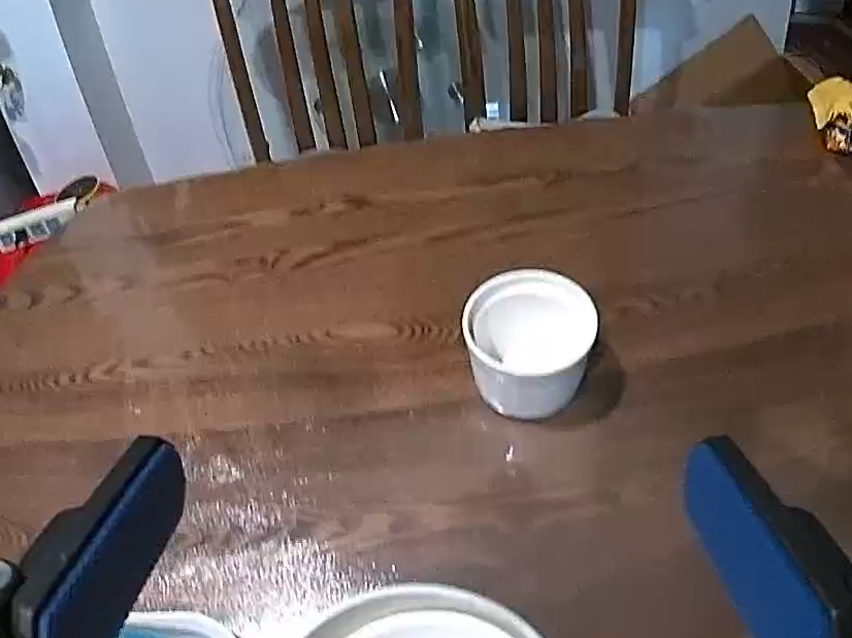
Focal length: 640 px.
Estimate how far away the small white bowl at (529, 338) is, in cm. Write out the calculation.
Actual span ≈ 9.8 cm
Edges: (531, 269), (531, 422)
Span in pixels = 422 - 269 = 153 px
Depth = focal length * actual span / span in pixels = 640 * 9.8 / 153 = 41.0 cm
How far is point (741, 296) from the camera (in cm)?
45.8
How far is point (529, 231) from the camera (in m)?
0.531
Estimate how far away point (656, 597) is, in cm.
30.2
